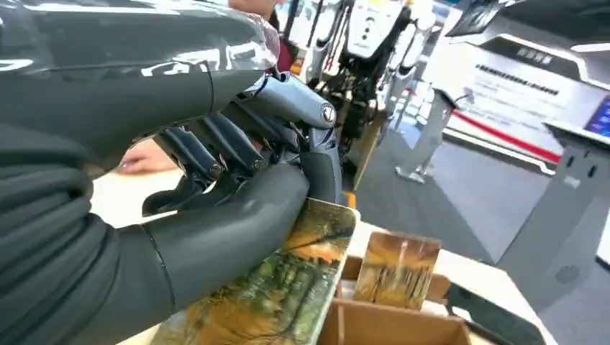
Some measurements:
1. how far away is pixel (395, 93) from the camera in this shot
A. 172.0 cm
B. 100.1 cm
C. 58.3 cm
A
